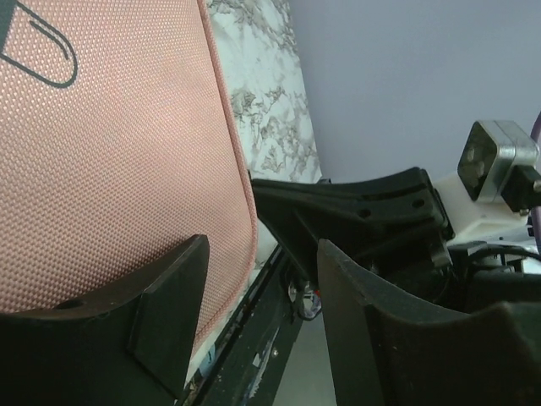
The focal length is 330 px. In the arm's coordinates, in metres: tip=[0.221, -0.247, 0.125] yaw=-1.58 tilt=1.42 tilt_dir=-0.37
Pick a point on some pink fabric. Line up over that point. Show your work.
Pink fabric: pixel (122, 162)
Going straight down, the gripper lands at: (210, 252)
Offset right in the picture ≈ -0.055 m
Offset up in the picture ≈ 0.024 m
Picture right, in the arm's axes = (cos(yaw), sin(yaw)) = (cos(-1.58), sin(-1.58)) = (-0.009, -1.000)
Picture up, in the arm's axes = (-sin(yaw), cos(yaw)) = (1.000, -0.009)
Move = offset right × picture right + offset up × picture up = -0.055 × (-0.009, -1.000) + 0.024 × (1.000, -0.009) = (0.024, 0.055) m
Target = tip + move = (0.221, -0.247) + (0.024, 0.055) = (0.245, -0.192) m
Distance to move = √(0.024² + 0.055²) = 0.060 m
Already lined up (within 0.02 m)? 0.060 ≥ 0.02, so no
